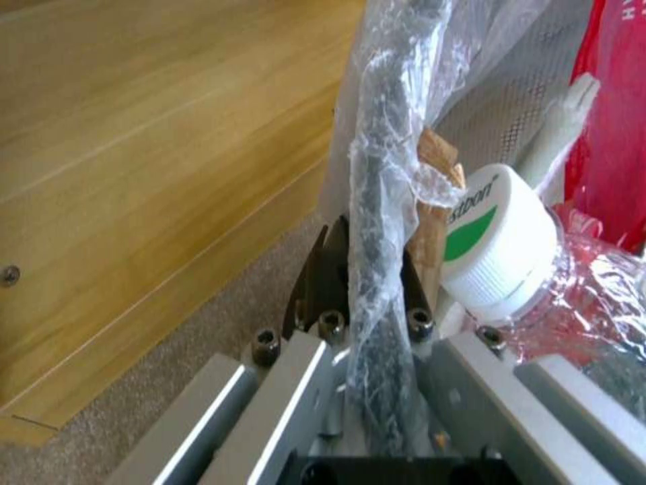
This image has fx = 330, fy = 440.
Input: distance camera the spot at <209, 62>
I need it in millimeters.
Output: 364 millimeters
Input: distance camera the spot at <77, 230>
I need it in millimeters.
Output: 262 millimeters
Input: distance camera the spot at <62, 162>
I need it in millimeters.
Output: 280 millimeters
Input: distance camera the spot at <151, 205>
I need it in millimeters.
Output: 285 millimeters
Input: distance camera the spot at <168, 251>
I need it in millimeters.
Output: 274 millimeters
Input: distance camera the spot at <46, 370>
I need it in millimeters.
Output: 223 millimeters
